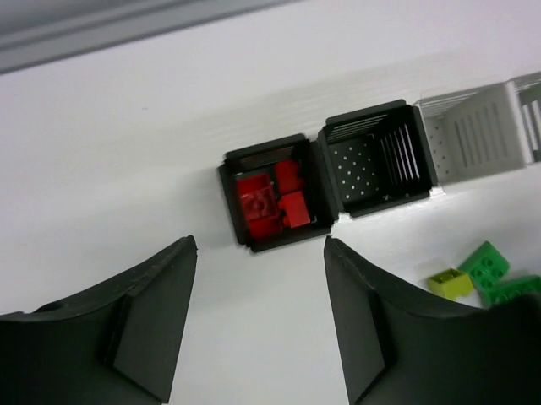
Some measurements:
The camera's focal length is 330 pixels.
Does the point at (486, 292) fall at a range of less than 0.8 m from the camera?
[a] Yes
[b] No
[a] Yes
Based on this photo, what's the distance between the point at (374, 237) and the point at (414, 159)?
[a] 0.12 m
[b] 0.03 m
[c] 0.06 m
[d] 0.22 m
[a] 0.12 m
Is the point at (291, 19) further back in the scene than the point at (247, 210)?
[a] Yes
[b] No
[a] Yes
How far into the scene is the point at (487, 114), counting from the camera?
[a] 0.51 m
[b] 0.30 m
[b] 0.30 m
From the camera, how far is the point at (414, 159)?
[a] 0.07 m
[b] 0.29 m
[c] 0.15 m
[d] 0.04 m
[b] 0.29 m
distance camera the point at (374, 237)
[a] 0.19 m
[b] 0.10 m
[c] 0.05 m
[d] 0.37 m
[d] 0.37 m
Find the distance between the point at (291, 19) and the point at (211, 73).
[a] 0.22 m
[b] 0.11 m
[b] 0.11 m
